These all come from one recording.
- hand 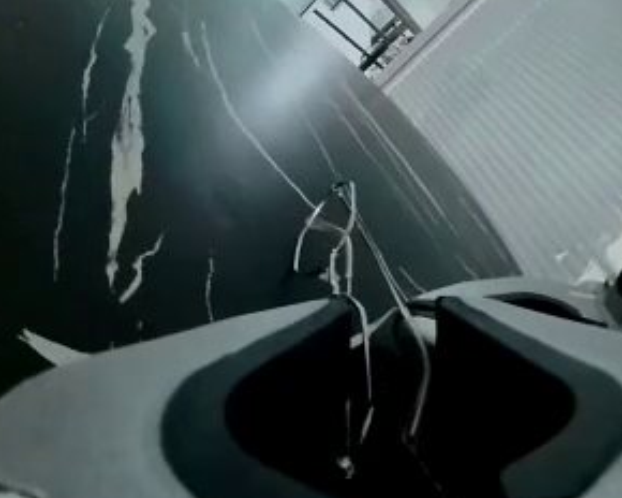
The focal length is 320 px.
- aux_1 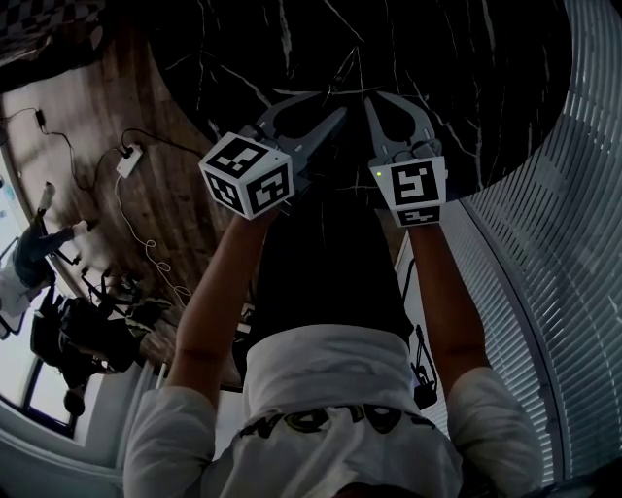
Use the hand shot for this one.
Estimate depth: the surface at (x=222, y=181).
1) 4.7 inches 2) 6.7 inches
2)
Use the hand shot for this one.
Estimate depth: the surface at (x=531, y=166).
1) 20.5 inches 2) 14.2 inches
1)
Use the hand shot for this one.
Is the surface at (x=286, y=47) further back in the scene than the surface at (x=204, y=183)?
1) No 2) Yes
2)
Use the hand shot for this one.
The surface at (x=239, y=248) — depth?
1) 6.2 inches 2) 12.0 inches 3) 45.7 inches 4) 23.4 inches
1)
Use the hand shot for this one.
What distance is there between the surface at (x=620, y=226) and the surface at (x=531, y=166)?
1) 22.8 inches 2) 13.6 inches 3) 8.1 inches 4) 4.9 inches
3)
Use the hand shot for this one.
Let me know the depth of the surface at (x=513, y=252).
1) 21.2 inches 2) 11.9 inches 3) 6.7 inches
1)
